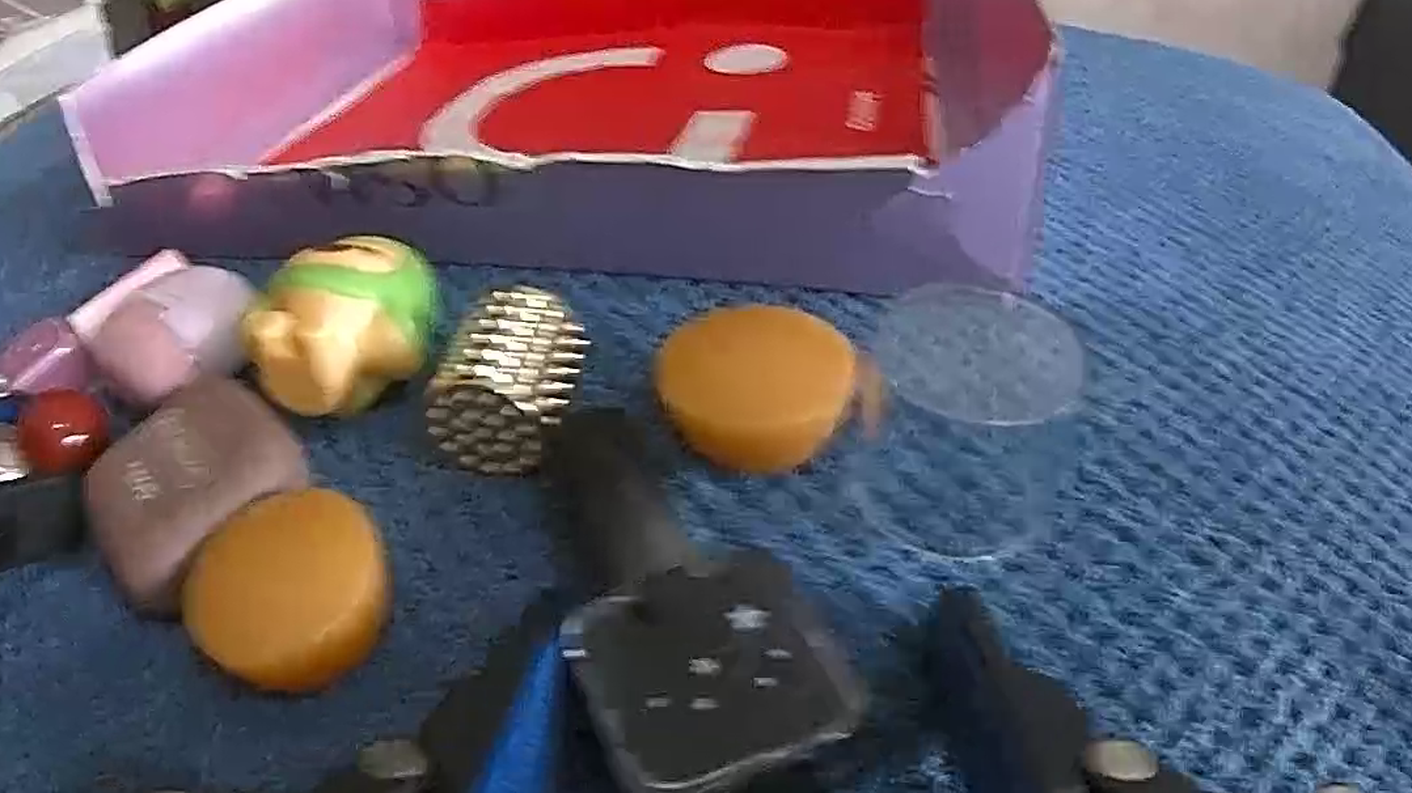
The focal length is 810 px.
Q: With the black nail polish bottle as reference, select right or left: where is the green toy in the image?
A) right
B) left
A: B
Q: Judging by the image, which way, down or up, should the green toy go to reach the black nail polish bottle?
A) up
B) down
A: B
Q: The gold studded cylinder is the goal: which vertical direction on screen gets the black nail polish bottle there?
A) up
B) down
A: A
